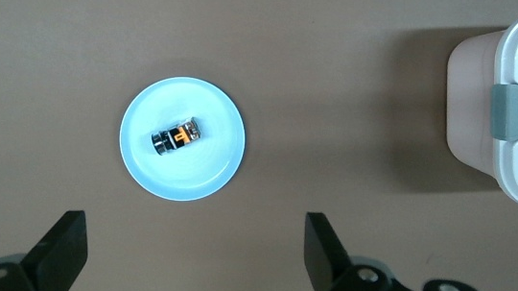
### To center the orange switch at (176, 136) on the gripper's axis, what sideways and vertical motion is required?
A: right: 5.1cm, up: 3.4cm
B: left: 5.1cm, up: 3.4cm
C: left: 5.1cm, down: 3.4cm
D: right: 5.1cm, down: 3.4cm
C

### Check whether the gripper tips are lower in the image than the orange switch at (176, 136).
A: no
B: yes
B

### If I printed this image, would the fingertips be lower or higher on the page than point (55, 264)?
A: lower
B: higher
B

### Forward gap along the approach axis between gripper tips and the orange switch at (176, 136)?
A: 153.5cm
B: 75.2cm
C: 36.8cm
C

